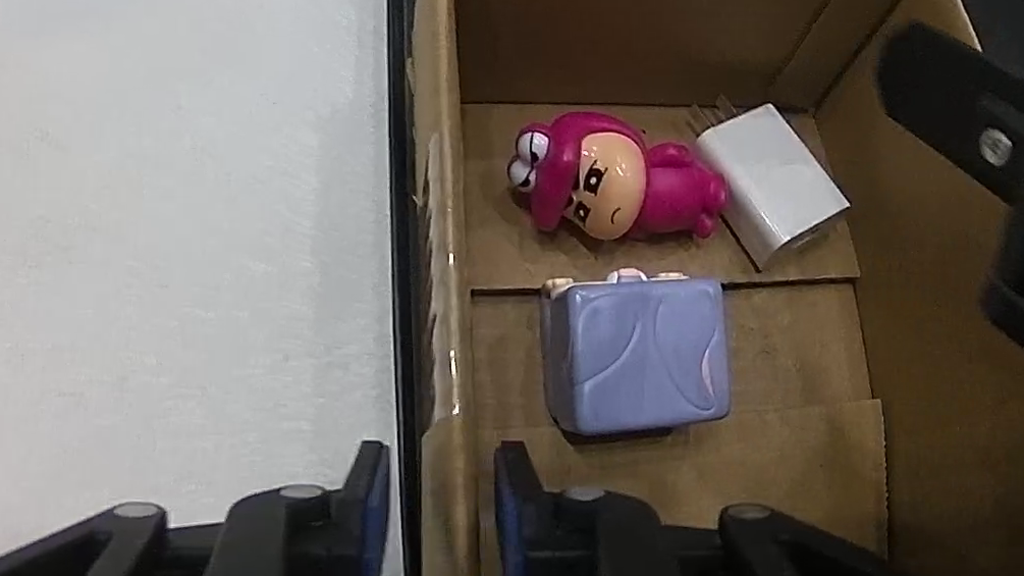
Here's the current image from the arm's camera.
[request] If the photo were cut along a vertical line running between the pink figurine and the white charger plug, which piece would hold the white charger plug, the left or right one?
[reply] Right.
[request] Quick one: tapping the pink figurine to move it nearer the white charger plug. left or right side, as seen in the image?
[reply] Left.
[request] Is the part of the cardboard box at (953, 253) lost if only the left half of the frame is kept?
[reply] Yes.
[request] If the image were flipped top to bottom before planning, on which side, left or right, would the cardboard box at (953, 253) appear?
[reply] Right.
